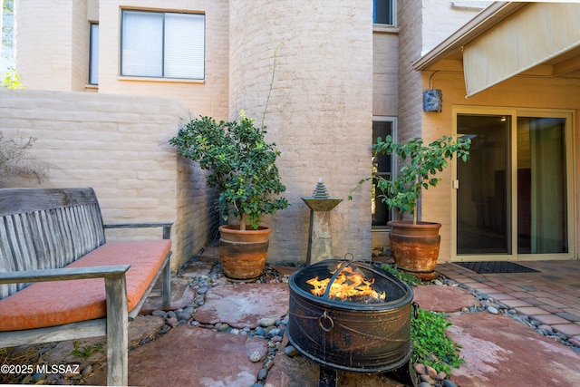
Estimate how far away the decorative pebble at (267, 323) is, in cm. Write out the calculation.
Endpoints: (257, 322), (275, 322)
True span ≈ 14.0 cm
Span in pixels = 275 − 257 = 18 px
Focal length ≈ 280 px
Distance = focal length × true span / span in pixels = 280 × 14.0 / 18 = 217.8 cm
